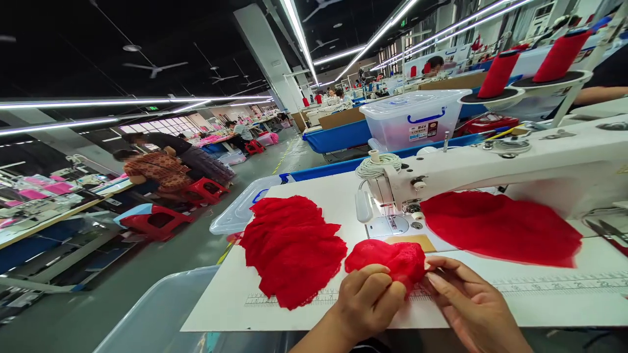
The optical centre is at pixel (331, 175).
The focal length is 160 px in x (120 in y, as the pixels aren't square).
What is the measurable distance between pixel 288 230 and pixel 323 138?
1.578m

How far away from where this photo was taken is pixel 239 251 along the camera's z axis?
42.0 centimetres

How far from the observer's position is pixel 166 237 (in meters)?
2.100

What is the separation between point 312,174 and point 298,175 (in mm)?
82

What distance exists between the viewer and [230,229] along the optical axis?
0.744m

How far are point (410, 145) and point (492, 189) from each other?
0.566 m

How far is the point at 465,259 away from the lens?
26.9 cm

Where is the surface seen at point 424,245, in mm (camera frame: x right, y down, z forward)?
(195, 195, 327)

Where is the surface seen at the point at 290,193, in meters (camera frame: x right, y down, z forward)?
(-0.184, 0.107, 0.694)

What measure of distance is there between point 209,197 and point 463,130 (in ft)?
12.404

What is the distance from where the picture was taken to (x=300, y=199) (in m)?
0.464

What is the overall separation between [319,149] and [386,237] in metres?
1.553

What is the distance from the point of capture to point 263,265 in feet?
1.102

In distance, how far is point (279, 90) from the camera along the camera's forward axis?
5662mm

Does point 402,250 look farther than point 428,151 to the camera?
No

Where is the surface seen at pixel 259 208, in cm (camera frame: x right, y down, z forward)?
(-19.3, 11.9, 41.8)

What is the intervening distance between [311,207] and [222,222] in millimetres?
642

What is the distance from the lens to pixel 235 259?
403 mm

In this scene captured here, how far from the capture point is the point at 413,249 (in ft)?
0.840
